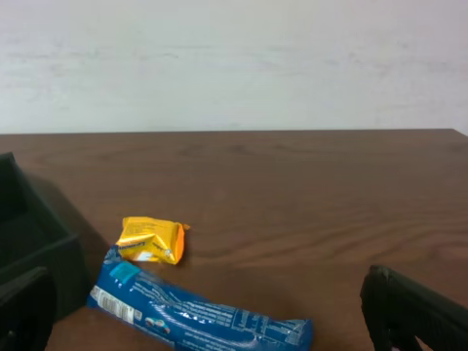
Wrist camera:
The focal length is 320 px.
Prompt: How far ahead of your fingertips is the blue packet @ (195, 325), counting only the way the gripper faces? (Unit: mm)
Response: Around 86 mm

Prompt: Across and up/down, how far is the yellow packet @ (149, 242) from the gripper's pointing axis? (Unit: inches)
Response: Left by 2.2 in, then down by 4.6 in

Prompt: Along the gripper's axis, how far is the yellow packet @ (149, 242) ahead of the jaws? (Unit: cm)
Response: Around 18.1 cm

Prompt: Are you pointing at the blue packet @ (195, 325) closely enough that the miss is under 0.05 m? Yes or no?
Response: No

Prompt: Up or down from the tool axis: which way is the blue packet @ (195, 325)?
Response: Down

